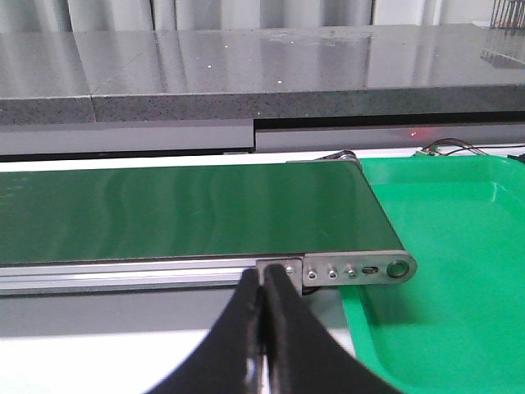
Would at least one of these be false in the camera view: 'the belt at 180,209 is right of the gripper', 'the gripper is left of the belt at 180,209'?
Options: no | yes
-> yes
Seen from the camera, to align the gripper with the belt at 180,209, should I move the belt at 180,209 right or left?
Options: right | left
-> right
If the frame stays fixed, which way must the picture move to put the green tray at 443,271 in the centre, right or left?
Options: left | right
-> left
Is it false that the green tray at 443,271 sits left of the photo's centre?
Options: yes | no
-> yes
